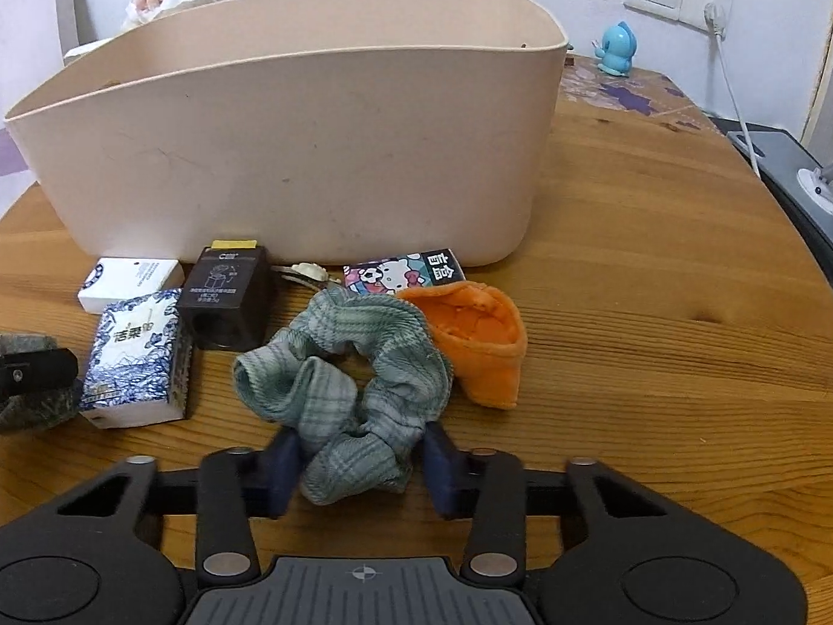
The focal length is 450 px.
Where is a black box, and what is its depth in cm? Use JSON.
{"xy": [226, 298], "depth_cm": 18.2}
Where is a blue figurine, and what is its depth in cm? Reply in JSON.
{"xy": [619, 44], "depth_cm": 39.0}
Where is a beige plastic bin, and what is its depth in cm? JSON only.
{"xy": [357, 120], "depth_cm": 15.1}
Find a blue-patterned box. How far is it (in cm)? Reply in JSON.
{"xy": [135, 383], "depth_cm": 16.9}
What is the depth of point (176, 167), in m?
0.174
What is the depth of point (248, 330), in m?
0.189
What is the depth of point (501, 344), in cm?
17.1
